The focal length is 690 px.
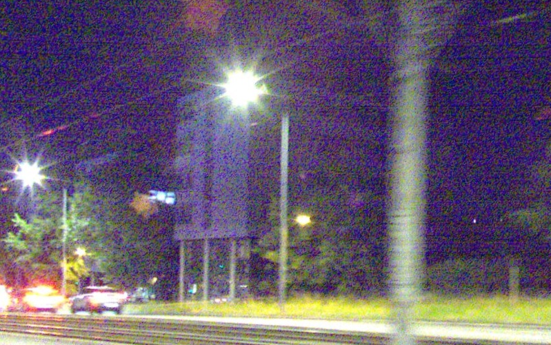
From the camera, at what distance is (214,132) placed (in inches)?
2630

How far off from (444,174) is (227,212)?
26.2 meters

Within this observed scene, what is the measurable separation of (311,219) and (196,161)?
24.9 metres

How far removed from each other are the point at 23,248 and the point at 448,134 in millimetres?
44797

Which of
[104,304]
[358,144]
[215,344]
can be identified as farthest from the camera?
[358,144]

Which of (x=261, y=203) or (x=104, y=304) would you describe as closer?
(x=104, y=304)

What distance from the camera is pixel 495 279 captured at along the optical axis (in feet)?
139

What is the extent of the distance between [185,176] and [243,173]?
40.8ft

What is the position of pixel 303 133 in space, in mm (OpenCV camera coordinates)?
(2775, -3489, 66011)

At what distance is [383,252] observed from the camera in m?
49.2

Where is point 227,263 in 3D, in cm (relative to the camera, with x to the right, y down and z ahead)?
(-428, 822, 6428)

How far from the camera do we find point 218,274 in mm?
65290

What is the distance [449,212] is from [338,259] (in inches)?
1401

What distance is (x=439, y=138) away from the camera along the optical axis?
75.7 meters

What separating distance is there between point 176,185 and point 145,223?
20503mm

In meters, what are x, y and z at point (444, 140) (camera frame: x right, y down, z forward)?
(18.82, -3.51, 75.86)

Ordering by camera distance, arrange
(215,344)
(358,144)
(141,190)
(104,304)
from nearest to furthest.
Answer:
(215,344)
(104,304)
(141,190)
(358,144)

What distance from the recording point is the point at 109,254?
52.5 metres

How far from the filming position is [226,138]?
2551 inches

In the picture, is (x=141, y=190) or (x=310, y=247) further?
(x=141, y=190)

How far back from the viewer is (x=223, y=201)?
64452mm

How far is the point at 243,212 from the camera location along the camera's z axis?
61.2 meters

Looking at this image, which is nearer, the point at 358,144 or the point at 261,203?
the point at 261,203
